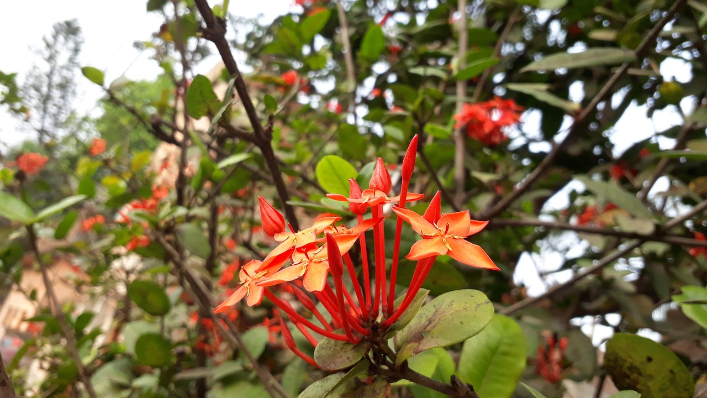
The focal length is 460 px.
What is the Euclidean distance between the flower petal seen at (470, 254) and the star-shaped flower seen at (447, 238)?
About 6 millimetres apart.
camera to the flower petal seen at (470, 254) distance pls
Depth: 104 millimetres.
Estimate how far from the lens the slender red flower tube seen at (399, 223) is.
About 121 millimetres.
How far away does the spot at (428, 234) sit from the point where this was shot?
Its depth is about 105 millimetres.
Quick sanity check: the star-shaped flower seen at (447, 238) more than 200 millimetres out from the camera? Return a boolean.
False
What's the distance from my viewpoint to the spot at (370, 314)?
That's 116 millimetres.
